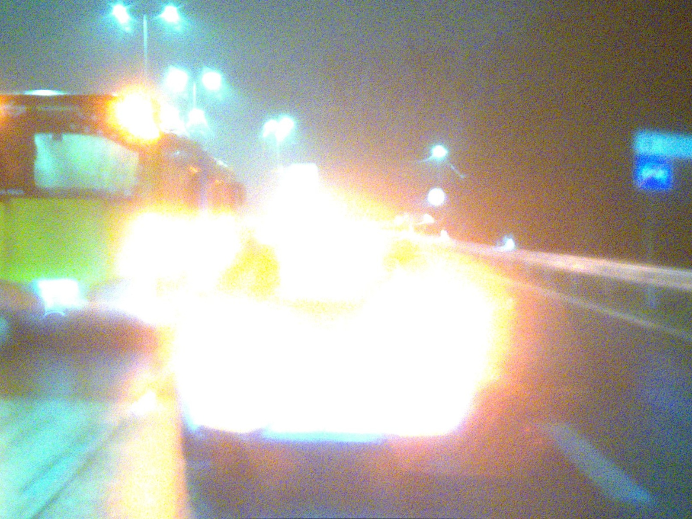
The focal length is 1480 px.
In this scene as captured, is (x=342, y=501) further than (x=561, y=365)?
No

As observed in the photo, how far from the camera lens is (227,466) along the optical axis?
26.8ft

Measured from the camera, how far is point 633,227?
2812cm

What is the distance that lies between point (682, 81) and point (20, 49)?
1336cm

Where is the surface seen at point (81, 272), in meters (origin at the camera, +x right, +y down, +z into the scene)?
(-3.21, 0.16, 17.96)

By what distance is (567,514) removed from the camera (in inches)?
317

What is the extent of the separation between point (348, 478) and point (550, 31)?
114 ft

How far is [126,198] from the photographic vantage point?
707 inches

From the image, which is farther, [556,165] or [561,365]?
[556,165]

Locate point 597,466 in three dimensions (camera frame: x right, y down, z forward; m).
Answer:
(1.64, 1.35, 9.72)

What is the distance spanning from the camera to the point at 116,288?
18.0 metres

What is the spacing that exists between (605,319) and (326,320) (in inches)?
807

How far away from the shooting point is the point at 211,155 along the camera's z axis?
83.2 ft

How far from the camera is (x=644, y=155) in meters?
27.7

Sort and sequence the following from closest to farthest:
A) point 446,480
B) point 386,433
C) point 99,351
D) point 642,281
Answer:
point 386,433 < point 446,480 < point 99,351 < point 642,281

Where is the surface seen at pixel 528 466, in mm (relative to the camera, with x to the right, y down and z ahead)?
(1194, 1343, 9687)

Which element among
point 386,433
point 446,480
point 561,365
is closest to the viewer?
point 386,433

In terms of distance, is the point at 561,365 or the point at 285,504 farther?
the point at 561,365

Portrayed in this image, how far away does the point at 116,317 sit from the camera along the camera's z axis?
18.0m

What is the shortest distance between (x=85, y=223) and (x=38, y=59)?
13436mm

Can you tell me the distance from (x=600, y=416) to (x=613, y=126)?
643 inches

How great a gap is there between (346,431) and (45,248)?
10.5m

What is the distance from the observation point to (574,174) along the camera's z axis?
27952mm
